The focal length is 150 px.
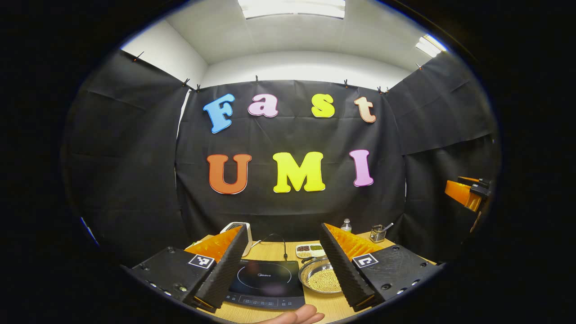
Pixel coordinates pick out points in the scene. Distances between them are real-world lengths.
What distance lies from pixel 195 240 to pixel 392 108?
2.07 meters

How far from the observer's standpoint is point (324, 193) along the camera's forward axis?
907mm

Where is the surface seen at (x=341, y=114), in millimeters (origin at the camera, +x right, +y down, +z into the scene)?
(437, -457, 1021)

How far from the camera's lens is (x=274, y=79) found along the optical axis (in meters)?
1.20

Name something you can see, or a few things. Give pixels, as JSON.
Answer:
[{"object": "shallow steel pot", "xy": [323, 277]}]

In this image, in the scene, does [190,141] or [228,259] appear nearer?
[228,259]

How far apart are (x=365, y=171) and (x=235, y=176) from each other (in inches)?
35.28

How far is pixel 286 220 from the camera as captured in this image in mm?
872

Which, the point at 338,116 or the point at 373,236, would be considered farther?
the point at 338,116

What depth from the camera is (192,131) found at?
35.25 inches

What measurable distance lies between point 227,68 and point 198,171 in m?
1.57

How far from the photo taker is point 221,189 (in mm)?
874

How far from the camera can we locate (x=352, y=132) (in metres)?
0.98

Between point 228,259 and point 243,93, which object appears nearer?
point 228,259

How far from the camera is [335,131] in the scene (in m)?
0.99

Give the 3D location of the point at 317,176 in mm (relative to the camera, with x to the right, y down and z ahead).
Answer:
(203, 86, 933)

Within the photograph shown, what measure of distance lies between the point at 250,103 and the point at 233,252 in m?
1.14

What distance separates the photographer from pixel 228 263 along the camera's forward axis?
0.07 metres
